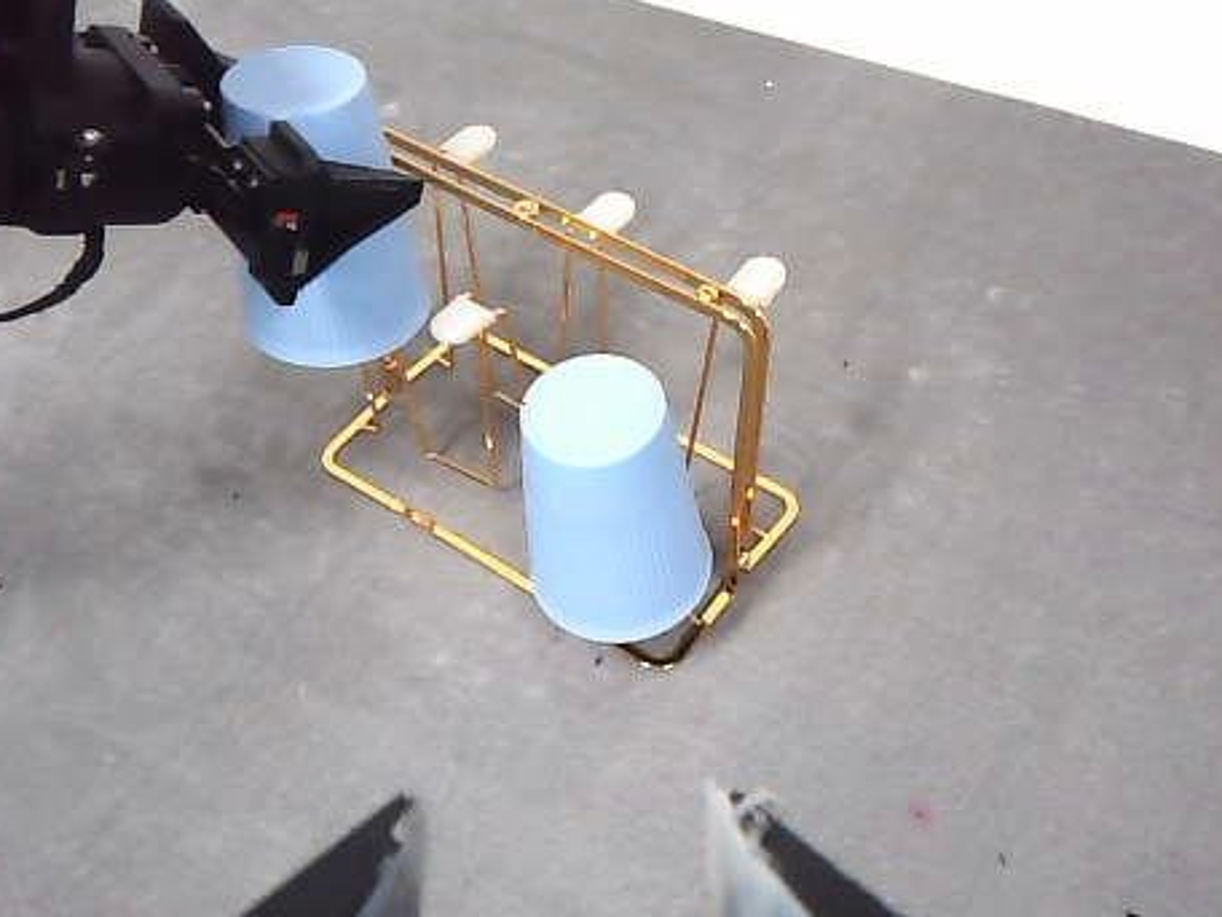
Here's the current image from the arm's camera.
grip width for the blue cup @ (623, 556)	68 mm
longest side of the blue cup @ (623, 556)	119 mm
